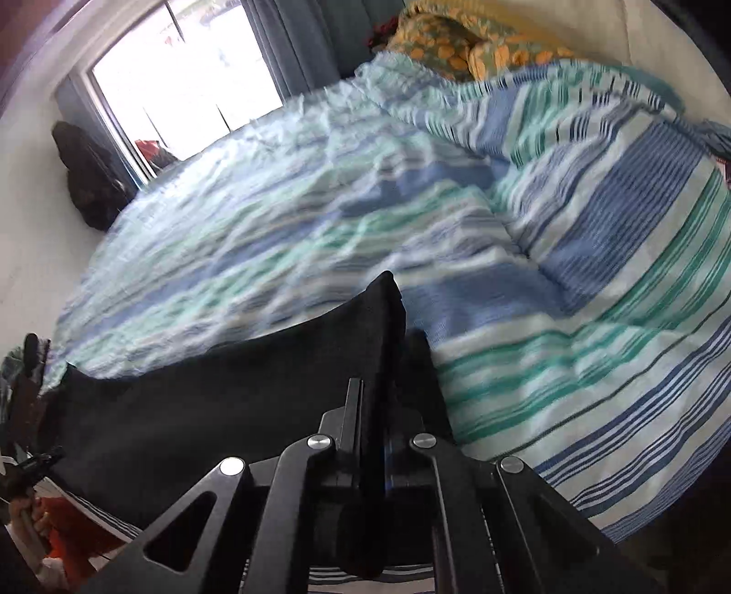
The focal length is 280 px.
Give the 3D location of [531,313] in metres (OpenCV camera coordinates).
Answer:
(0.128, 0.000, 0.198)

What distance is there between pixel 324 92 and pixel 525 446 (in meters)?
1.677

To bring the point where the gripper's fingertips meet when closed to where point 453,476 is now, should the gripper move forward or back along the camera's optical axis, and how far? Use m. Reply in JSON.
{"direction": "back", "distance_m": 0.070}

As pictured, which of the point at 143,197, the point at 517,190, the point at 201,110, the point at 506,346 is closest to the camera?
the point at 506,346

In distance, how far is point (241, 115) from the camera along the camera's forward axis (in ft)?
7.451

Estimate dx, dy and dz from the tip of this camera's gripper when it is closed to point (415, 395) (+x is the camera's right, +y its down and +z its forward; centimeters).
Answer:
(2.6, 1.4, 3.6)

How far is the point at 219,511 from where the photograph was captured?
46 millimetres

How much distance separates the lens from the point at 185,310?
350mm

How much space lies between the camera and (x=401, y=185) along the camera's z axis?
0.354 m

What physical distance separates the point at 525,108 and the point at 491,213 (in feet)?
0.537

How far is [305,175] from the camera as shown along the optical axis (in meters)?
0.489

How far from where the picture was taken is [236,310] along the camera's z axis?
0.307 meters

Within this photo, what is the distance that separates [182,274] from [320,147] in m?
0.416

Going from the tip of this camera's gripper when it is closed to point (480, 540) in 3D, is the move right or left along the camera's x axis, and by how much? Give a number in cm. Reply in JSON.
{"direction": "right", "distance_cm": 2.1}

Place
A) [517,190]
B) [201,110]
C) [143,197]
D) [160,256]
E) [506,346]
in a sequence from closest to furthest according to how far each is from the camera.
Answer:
[506,346], [517,190], [160,256], [143,197], [201,110]

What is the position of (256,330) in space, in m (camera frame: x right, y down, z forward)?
(-0.116, 0.018, 0.274)

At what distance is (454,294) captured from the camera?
0.741ft

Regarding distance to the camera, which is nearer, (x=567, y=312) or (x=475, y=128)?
(x=567, y=312)

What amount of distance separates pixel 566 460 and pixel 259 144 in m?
1.128

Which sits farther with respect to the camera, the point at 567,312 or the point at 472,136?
the point at 472,136

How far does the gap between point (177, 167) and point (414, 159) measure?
1.741m

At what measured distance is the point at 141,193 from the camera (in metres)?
1.253

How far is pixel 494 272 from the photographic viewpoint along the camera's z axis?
0.224 metres

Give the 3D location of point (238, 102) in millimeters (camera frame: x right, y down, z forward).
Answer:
(-1401, -2244, 2138)

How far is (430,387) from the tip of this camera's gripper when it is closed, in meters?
0.058

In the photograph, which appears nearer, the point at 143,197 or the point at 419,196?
the point at 419,196

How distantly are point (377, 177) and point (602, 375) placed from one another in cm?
37.9
